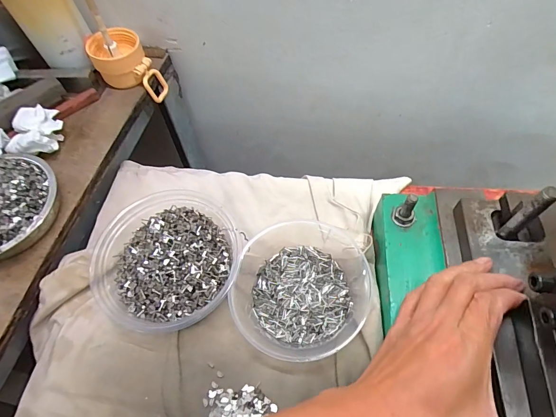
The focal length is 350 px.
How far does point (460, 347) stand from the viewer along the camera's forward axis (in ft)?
0.664

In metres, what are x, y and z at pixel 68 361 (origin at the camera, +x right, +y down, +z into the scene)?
(-0.192, 0.141, 0.318)

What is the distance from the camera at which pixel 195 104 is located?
0.581 meters

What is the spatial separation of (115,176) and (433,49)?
0.422m

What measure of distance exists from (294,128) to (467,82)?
266 mm

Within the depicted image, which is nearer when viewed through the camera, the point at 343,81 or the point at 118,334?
the point at 118,334

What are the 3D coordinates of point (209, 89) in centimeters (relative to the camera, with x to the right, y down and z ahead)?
(-10.9, -19.0, 55.3)

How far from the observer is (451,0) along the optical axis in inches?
14.47

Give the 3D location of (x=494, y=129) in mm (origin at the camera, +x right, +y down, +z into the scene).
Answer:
(320, -118, 514)

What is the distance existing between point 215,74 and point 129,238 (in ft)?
0.991

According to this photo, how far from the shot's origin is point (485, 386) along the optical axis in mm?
197

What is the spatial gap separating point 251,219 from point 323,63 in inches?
9.45

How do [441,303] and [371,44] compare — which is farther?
[371,44]

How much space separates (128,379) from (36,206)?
0.194 metres

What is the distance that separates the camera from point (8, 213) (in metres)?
0.337

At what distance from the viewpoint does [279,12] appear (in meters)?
0.425

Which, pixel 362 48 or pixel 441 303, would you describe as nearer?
pixel 441 303

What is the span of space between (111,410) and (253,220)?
21.7 centimetres

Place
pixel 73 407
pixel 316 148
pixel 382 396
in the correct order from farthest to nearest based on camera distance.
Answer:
pixel 316 148 → pixel 73 407 → pixel 382 396

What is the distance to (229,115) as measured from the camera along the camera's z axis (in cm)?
60.0

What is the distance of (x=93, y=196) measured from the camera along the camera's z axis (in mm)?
400

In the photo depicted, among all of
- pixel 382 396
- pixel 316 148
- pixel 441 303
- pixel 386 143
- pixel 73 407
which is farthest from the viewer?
pixel 316 148

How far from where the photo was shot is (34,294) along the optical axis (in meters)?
0.334
